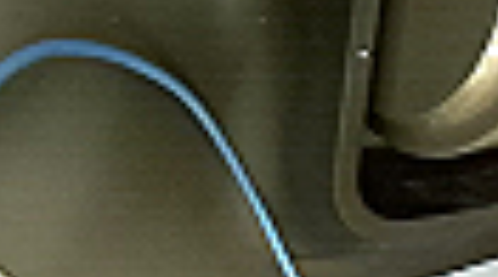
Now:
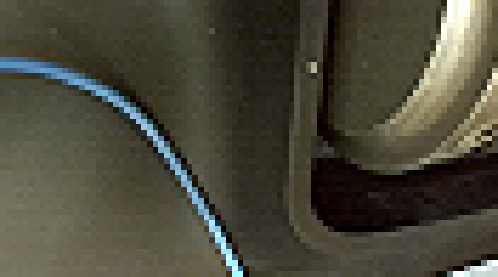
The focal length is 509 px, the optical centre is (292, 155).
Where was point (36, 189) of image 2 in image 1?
[96, 172]
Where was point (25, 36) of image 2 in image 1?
[89, 24]
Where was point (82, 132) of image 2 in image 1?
[139, 117]
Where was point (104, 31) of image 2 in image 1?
[162, 19]
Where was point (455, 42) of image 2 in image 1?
out of view
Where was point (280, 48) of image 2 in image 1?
[331, 35]
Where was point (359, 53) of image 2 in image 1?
[410, 40]
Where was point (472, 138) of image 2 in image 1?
out of view
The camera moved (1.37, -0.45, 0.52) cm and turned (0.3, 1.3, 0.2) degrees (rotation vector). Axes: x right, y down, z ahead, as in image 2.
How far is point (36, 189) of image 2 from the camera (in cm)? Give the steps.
Same point in image 1: (96, 172)
Lens distortion: small
Without the rotation = (96, 172) rotated by (-0.3, -1.3, -0.2) degrees = (83, 176)
Parallax in x = 83 − 36 = 47 px
Pixels from centre = 83 − 292 = -209 px
Depth = (focal length × move right − pixels from centre × move ahead) ÷ parallax = (509 × 1.37 − (-209) × 0.52) ÷ 47 = (697.33 − (-108.68)) ÷ 47 = 806.01 ÷ 47 = 17.1 cm
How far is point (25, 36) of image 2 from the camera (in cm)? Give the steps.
Same point in image 1: (89, 24)
Lens distortion: small
Without the rotation = (89, 24) rotated by (-0.3, -1.3, -0.2) degrees = (75, 26)
Parallax in x = 75 − 25 = 50 px
Pixels from centre = 75 − 292 = -217 px
Depth = (focal length × move right − pixels from centre × move ahead) ÷ parallax = (509 × 1.37 − (-217) × 0.52) ÷ 50 = (697.33 − (-112.84)) ÷ 50 = 810.17 ÷ 50 = 16.2 cm
